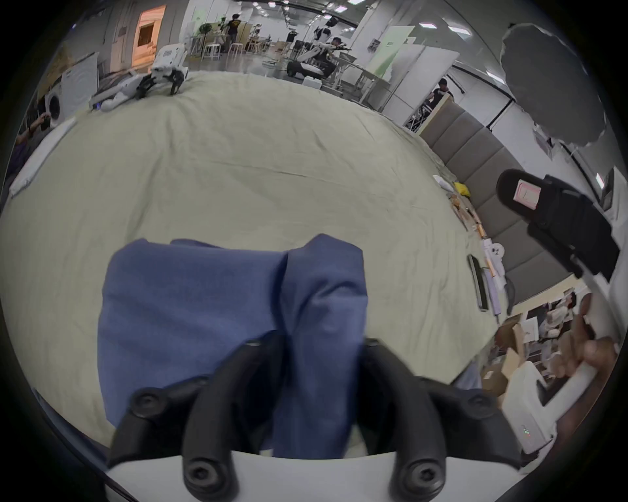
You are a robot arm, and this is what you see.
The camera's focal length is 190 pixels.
Depth reading at the point at x=241, y=225? From the look of it, the point at x=241, y=225 is 19.7 cm from the camera.
Of the point at x=448, y=184 and the point at x=427, y=206, which lies nearer to the camera? Depth-wise, of the point at x=448, y=184 and the point at x=427, y=206, the nearer is the point at x=427, y=206.
Camera distance of the point at x=209, y=296? Seen from the camera, the point at x=209, y=296 lies at a depth of 13.2 cm.
What's the distance from my viewpoint to the point at x=225, y=142? The distance from the camera to the point at x=225, y=142 comes out to 25.1 cm.
What is the depth value of the point at x=425, y=216? The distance between the lens and the point at x=425, y=216 is 38.0 cm.
How far does the camera sit from the point at x=229, y=97? The point at x=229, y=97 lies at roughly 34.7 cm from the camera.
Any idea how far the point at x=241, y=225 is from the point at x=427, y=206? The point at x=241, y=225 and the point at x=427, y=206 sit about 43.6 cm from each other.
Checking: how far is the point at x=229, y=97 from the point at x=209, y=296? The Euclidean distance from the point at x=229, y=97 to the point at x=209, y=296 measures 51.7 cm.
